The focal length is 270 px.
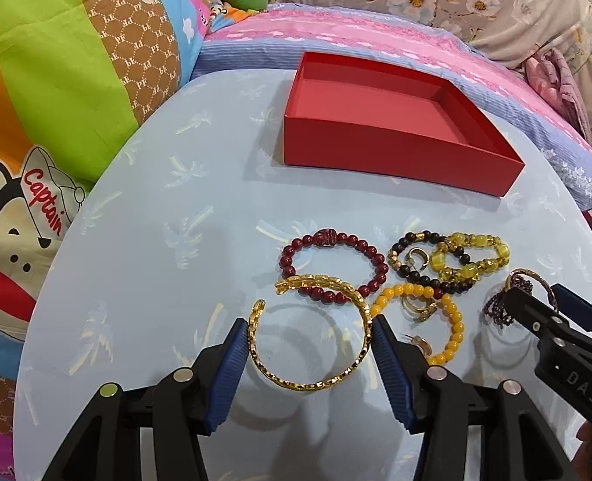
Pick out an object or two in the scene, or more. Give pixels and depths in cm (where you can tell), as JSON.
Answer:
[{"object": "black bead bracelet", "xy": [414, 275]}, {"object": "dark red bead bracelet", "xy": [333, 238]}, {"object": "yellow bead bracelet", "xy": [457, 321]}, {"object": "round pale-blue table", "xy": [153, 273], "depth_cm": 16.8}, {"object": "gold open bangle", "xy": [307, 385]}, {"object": "red box", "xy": [394, 158], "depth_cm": 21.7}]

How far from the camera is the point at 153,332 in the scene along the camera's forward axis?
144mm

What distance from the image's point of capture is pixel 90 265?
167 millimetres

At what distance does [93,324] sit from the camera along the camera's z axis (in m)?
0.141

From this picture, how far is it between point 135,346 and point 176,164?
0.560 ft

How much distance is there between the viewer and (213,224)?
0.640 ft

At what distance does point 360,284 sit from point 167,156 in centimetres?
22.0

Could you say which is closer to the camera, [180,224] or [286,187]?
[180,224]

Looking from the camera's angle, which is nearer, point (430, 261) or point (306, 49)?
point (430, 261)

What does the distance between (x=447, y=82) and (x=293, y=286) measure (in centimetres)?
42.7

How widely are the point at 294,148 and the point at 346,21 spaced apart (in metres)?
0.851

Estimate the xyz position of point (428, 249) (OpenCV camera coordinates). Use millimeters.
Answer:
(102, 7, 191)

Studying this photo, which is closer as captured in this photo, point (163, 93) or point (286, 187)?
point (286, 187)

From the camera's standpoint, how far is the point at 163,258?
6.91 inches

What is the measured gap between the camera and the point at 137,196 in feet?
0.691

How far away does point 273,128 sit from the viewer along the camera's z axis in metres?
0.277

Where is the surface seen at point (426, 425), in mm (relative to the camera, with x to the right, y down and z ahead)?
(35, 50, 55)

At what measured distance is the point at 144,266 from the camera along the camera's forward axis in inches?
6.72
